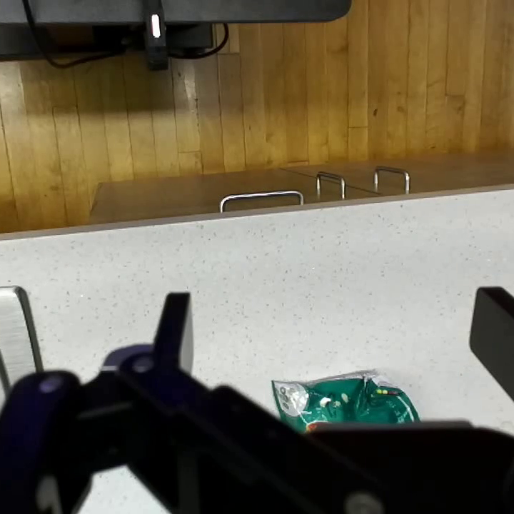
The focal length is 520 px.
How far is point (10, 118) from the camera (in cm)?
123.9
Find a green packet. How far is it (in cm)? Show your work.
Location: (354, 397)
Edge pixels: (276, 406), (405, 394)
Span in the image = √((405 - 276)² + (406 - 394)²) = 130 px
Real span ≈ 13.7 cm
Depth = focal length · real span / span in the image = 520 · 13.7 / 130 = 54.8 cm
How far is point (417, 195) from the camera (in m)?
0.552
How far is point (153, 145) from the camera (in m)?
1.323
